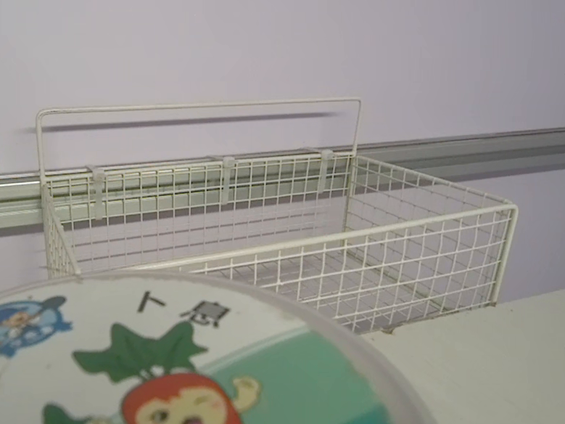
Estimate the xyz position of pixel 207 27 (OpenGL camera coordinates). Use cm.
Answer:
(-5.8, 12.6, -36.7)

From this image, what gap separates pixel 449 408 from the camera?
0.710 ft

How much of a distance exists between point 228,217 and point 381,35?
0.192 metres

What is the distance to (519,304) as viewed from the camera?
0.316 m

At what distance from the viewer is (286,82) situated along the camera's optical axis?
0.416m

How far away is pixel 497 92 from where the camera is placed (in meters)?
0.551

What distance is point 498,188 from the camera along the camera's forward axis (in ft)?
1.948

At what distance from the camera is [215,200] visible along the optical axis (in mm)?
395

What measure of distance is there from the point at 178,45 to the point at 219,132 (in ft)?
0.228

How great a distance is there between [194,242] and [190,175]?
5.8 cm

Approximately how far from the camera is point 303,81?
16.74 inches

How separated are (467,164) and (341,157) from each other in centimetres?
15.6

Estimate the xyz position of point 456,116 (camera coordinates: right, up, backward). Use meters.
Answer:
(0.158, 0.083, -0.531)

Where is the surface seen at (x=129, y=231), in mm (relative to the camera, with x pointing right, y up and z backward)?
(-121, -14, -369)

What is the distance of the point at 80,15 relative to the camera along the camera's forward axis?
1.039 feet

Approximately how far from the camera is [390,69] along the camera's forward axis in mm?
471
